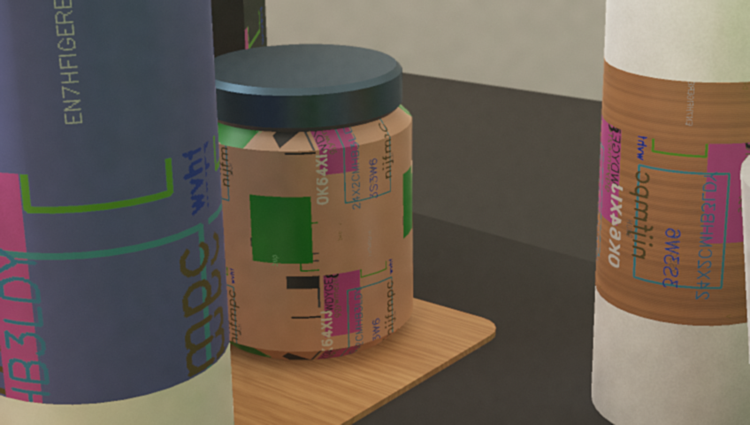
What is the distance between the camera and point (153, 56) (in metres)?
0.35

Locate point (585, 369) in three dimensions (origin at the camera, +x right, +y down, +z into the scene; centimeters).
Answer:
(7.3, 5.5, 48.0)

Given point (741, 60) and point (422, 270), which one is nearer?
point (741, 60)

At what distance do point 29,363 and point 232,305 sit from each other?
12.3 centimetres

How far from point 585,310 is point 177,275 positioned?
20.9 centimetres

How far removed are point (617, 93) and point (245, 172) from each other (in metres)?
0.13

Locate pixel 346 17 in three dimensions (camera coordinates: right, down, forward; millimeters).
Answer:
(-82, -559, 3955)

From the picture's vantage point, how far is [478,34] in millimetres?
3716

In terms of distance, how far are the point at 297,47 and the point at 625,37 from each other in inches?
5.87

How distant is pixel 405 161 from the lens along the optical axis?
48.2cm

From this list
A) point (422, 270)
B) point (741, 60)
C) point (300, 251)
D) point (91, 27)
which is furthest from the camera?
point (422, 270)

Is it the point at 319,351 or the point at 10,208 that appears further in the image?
the point at 319,351

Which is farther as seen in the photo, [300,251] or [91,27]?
[300,251]

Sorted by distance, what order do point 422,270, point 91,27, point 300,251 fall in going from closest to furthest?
point 91,27, point 300,251, point 422,270

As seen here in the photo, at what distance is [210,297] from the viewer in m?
0.38

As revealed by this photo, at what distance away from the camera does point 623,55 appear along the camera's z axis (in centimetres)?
40.5

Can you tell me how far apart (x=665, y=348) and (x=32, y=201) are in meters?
0.19

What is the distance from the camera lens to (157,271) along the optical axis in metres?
0.36

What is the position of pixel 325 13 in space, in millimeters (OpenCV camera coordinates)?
(-142, -575, 3993)

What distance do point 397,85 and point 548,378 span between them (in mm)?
113

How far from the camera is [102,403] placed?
369 mm

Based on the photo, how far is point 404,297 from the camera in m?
0.50

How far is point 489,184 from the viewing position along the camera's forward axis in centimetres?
291.9
